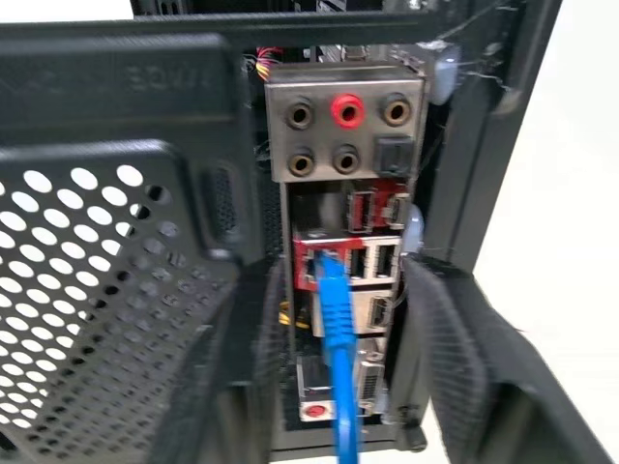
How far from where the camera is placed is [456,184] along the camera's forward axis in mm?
108

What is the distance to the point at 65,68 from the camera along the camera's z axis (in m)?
0.077

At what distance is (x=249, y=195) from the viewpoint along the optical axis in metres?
0.103

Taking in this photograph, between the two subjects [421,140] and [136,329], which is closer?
[421,140]

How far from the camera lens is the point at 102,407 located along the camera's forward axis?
0.483 feet

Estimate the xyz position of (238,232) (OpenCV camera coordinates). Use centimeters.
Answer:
(-1.9, 0.0, 10.9)

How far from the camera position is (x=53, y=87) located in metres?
0.079

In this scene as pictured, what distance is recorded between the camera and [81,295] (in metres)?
0.115

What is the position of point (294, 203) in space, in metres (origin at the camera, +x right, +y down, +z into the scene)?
(-0.003, -0.009, 0.125)

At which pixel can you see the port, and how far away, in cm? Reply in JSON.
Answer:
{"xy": [315, 263], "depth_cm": 11.8}

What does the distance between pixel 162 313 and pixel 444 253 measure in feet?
0.303

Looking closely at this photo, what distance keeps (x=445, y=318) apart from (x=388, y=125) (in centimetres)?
5.0

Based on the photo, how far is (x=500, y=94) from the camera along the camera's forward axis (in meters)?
0.093

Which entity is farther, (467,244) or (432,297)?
(467,244)

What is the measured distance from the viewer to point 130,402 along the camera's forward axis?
0.148m

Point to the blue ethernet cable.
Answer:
(338, 367)

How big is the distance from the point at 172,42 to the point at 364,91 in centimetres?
4.4

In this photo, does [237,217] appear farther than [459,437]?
Yes

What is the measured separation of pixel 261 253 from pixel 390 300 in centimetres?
5.0
